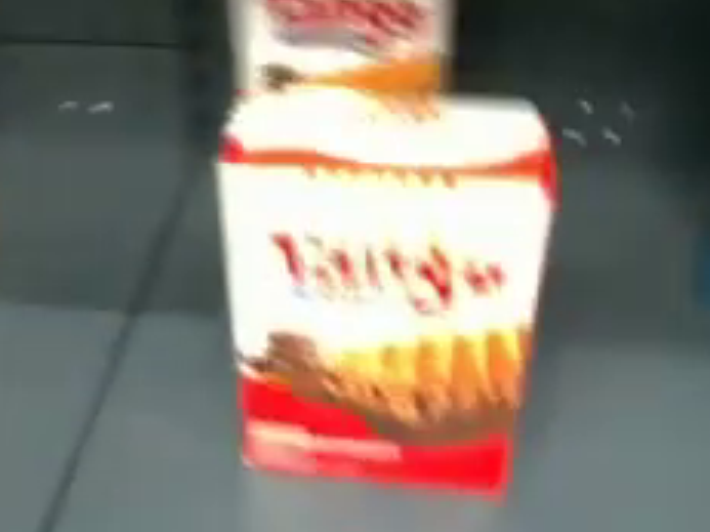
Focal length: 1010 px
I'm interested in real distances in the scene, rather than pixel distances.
The straight-line distance between the spot at pixel (573, 290) and the spot at pixel (130, 342) is 201 millimetres.
The actual distance between the spot at pixel (179, 247) and the spot at pixel (517, 512) is close to 219 millimetres.
The spot at pixel (66, 99) sits 578 millimetres from the camera.
Along the camera's viewing axis, the spot at pixel (130, 342) is 447 millimetres out.
Looking through the camera, the spot at pixel (179, 247) is about 499 millimetres away.
